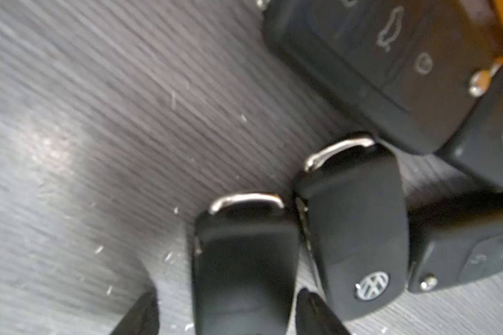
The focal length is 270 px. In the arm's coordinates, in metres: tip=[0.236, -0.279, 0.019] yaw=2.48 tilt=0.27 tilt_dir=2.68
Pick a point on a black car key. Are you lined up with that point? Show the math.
Black car key: at (349, 200)
Going straight down, the gripper lands at: (223, 310)
Offset right in the picture ≈ 0.035 m
Offset up in the picture ≈ 0.043 m
Picture right, in the arm's axes = (cos(yaw), sin(yaw)) = (cos(2.48), sin(2.48)) = (-0.789, 0.614)
Picture up, in the arm's axes = (-sin(yaw), cos(yaw)) = (-0.614, -0.789)
Move = offset right × picture right + offset up × picture up = 0.035 × (-0.789, 0.614) + 0.043 × (-0.614, -0.789) = (-0.054, -0.012) m
New position = tip + move = (0.236, -0.279) + (-0.054, -0.012) = (0.182, -0.291) m
Length of the move = √((-0.054)² + (-0.012)²) = 0.055 m
Lined up (within 0.02 m)? 0.055 ≥ 0.02, so no
